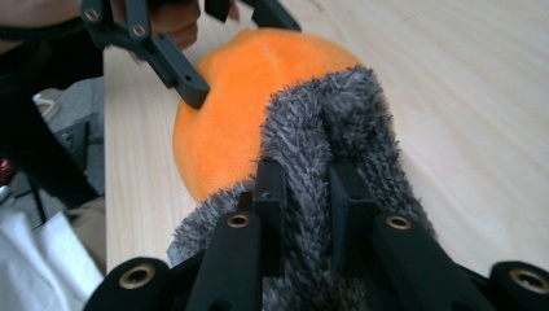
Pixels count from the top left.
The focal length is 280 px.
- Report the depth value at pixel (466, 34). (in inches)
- approx. 10.1 inches
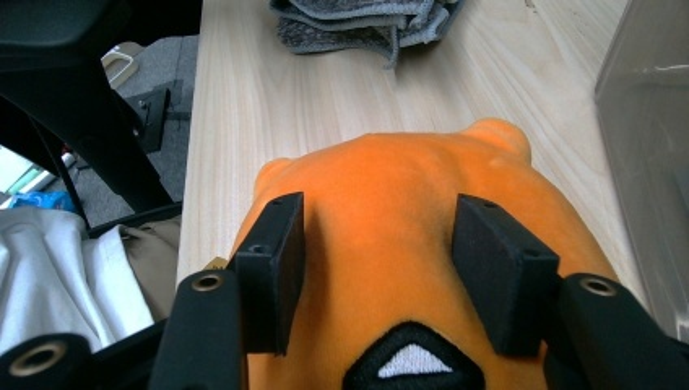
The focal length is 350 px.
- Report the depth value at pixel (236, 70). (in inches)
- approx. 11.0 inches
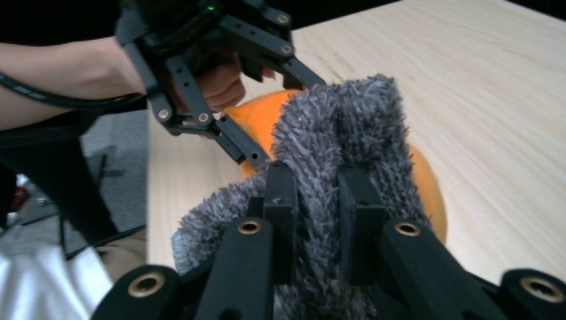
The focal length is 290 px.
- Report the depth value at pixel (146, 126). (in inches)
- approx. 59.7 inches
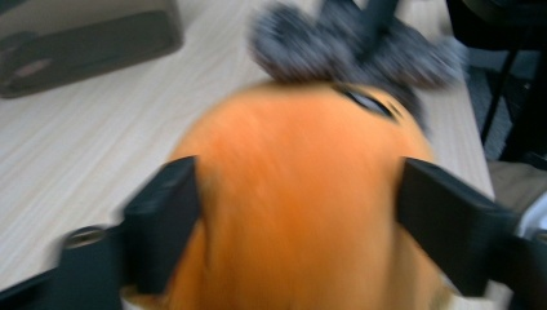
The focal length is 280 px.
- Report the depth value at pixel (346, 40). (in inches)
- approx. 4.5 inches
